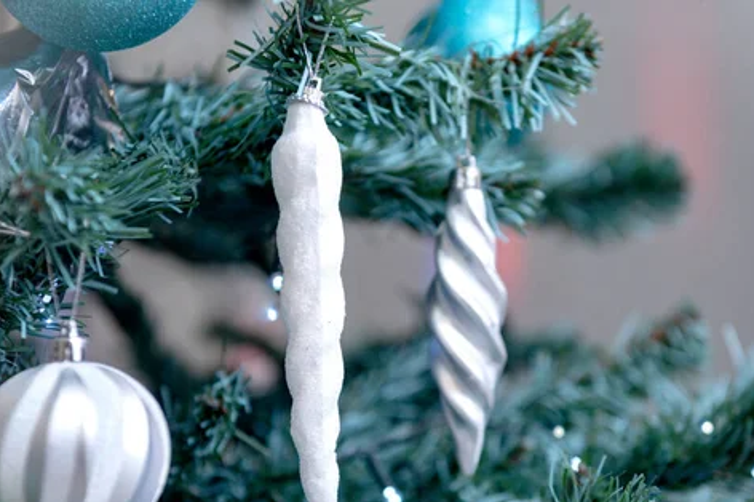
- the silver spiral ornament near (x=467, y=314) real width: 2.7 cm
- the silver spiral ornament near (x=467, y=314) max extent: 11.2 cm
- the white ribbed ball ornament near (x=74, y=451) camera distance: 37.9 cm
